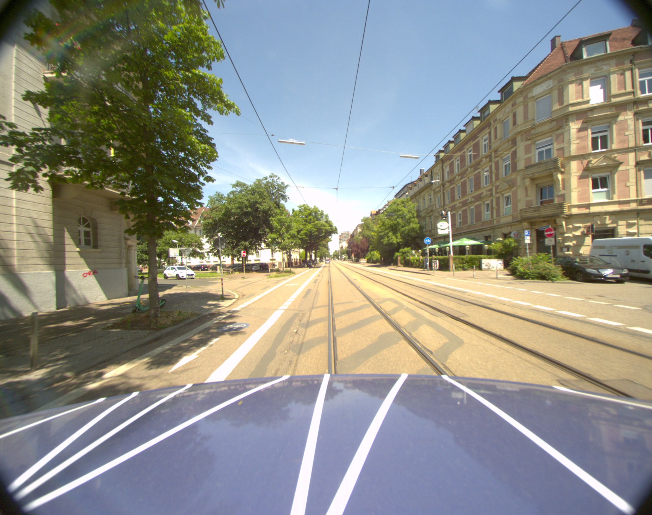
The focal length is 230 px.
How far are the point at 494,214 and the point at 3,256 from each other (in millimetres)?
31536

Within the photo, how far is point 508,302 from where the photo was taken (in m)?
8.04

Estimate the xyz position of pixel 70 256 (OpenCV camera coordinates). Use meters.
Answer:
(-9.20, -0.12, 8.21)

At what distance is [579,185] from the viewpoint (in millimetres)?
17206

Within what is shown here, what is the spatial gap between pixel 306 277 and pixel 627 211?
943 inches

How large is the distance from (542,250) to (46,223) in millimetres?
29341

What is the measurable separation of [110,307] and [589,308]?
54.2ft

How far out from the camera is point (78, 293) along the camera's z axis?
842cm

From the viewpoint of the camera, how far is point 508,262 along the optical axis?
20.9 metres

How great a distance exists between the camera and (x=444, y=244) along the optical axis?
2833 centimetres

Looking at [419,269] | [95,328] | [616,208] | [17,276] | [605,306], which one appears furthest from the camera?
[419,269]

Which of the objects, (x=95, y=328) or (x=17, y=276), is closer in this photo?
(x=95, y=328)

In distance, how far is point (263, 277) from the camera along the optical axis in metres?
24.2

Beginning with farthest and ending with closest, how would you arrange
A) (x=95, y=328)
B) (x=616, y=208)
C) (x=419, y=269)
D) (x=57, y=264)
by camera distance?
1. (x=419, y=269)
2. (x=616, y=208)
3. (x=57, y=264)
4. (x=95, y=328)

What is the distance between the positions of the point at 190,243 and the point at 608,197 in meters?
43.0

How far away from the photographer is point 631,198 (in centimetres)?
1616

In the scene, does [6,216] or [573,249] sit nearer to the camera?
[6,216]

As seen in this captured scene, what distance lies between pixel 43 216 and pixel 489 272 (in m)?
26.1

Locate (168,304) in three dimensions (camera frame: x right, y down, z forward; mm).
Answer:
(-6522, 1849, 9433)

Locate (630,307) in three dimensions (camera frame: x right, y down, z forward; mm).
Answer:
(9501, 1479, 7163)

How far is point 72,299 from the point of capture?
8.21m

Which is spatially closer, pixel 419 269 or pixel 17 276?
pixel 17 276

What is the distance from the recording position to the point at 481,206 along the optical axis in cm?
2541
